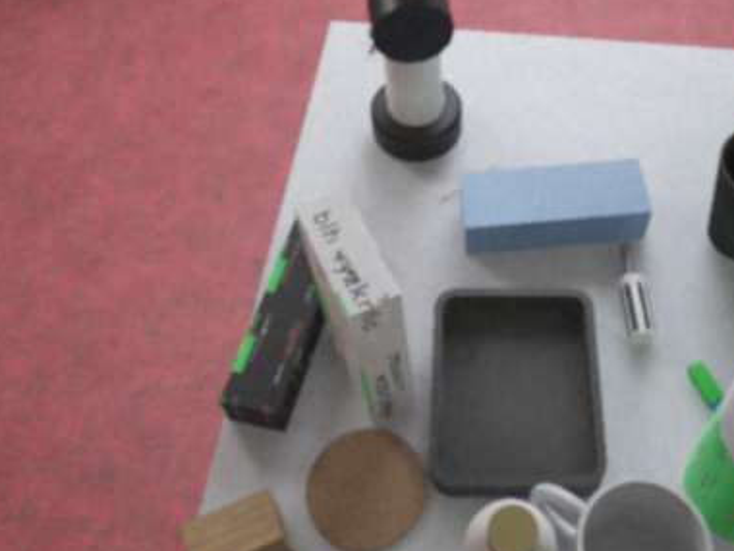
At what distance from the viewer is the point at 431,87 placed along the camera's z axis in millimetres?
751

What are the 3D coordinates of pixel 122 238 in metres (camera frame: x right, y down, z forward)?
(-0.423, -0.069, 1.622)

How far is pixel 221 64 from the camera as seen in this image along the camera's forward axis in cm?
181.1

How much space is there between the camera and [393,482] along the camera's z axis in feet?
2.187

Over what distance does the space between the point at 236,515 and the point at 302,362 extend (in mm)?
124

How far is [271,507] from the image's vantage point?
2.047 feet

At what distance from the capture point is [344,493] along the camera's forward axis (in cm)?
66.7

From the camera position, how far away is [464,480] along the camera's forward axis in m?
0.637

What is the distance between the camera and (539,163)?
0.797 metres

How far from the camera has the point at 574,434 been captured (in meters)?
0.669

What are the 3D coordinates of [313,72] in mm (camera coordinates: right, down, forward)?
(-108, -410, 1779)

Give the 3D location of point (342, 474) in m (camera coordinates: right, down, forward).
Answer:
(-0.016, 0.143, 0.674)

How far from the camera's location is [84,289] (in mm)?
1579
